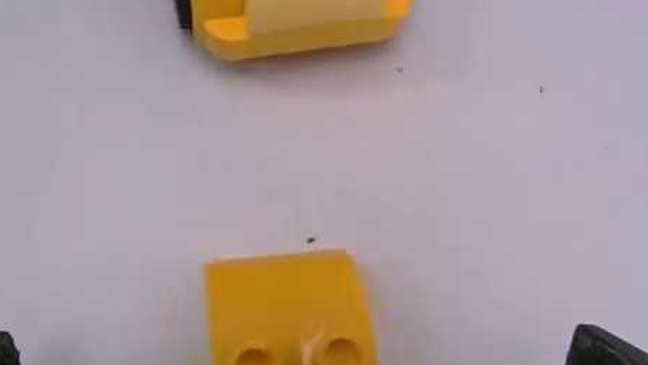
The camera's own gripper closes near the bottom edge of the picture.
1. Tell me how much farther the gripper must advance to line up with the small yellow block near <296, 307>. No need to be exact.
0.01 m
